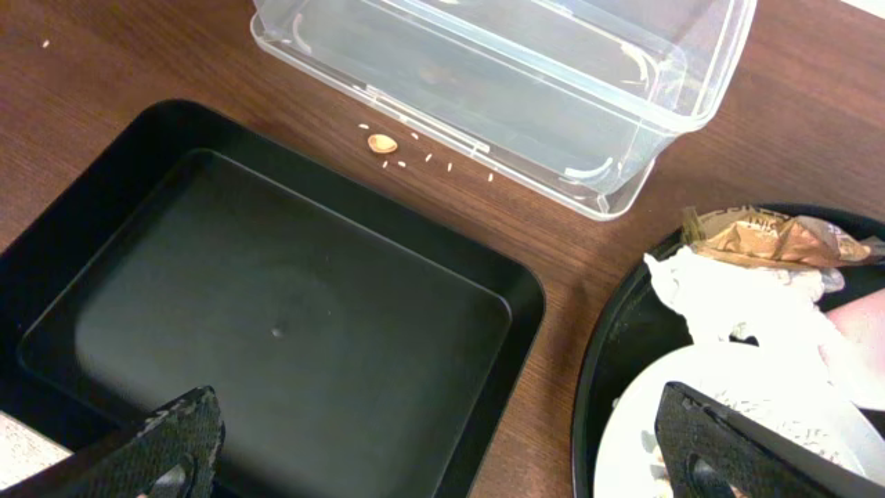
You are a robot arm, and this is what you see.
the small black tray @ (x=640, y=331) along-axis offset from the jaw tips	17 centimetres
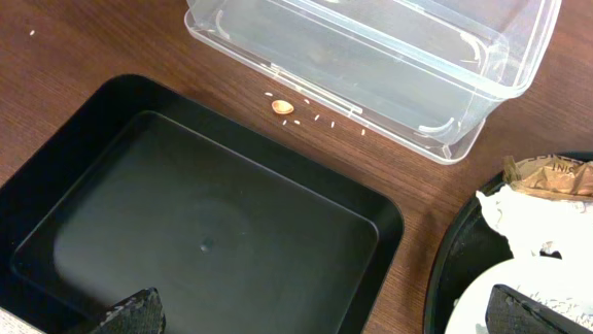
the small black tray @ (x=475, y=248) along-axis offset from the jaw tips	17 centimetres
